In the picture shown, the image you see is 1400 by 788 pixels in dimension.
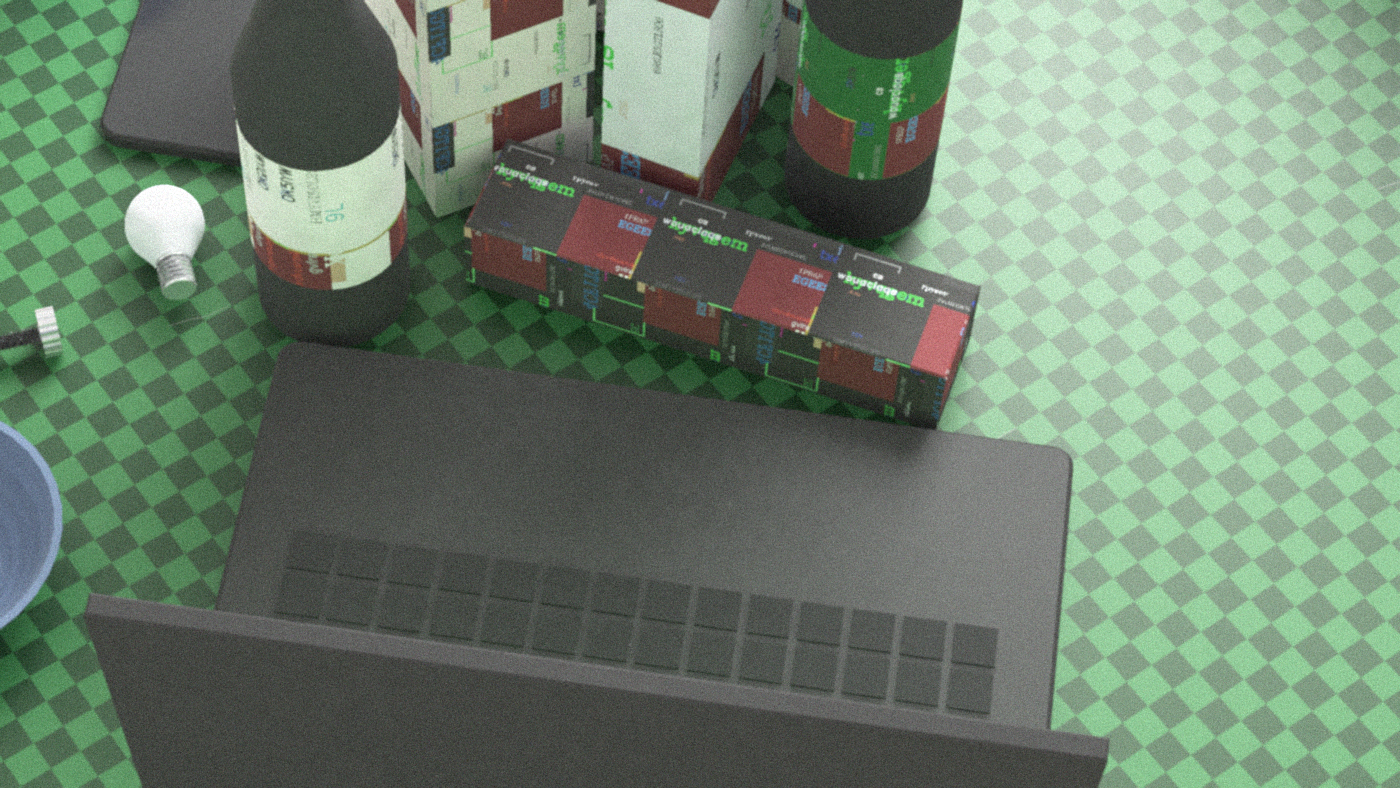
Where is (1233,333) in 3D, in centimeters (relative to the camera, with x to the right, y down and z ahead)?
(21.1, -2.4, 127.8)

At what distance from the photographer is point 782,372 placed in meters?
1.250

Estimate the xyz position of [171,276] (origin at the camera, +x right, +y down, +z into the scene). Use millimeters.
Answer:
(-204, -45, 1246)

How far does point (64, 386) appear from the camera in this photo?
124.2 cm

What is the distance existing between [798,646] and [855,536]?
0.052 m

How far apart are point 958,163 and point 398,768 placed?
0.405 meters

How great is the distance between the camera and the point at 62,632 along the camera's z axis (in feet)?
3.885

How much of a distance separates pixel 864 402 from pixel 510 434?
0.453 ft

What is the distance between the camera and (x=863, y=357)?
1223 mm

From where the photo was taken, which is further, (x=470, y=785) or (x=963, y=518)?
(x=963, y=518)

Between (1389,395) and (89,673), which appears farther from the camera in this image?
(1389,395)

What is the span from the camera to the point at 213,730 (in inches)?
40.76

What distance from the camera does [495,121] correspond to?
4.125 feet

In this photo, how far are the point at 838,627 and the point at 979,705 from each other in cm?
5.9

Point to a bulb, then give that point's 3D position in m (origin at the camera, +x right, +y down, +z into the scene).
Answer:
(167, 236), at (-0.206, -0.061, 1.251)

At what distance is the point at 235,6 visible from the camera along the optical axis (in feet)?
4.383

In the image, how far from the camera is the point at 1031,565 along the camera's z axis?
1203mm

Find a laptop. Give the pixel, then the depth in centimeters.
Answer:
(610, 581), 119.1 centimeters

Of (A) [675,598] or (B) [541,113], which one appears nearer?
(A) [675,598]
